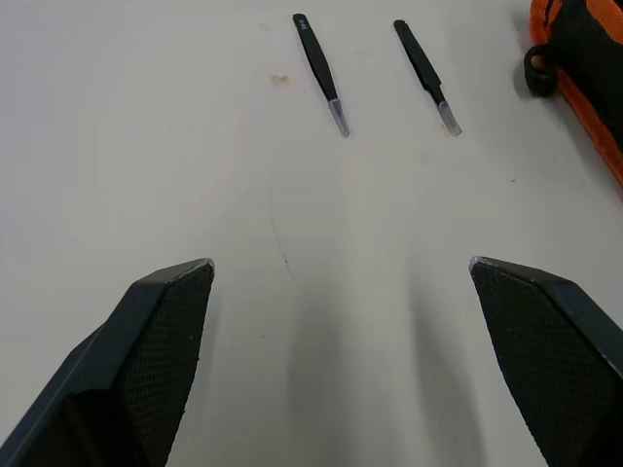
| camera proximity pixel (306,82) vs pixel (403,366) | pixel (403,366) |
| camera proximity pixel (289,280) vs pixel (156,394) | pixel (156,394) |
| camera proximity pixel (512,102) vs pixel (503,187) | pixel (503,187) |
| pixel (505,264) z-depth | 9 cm |
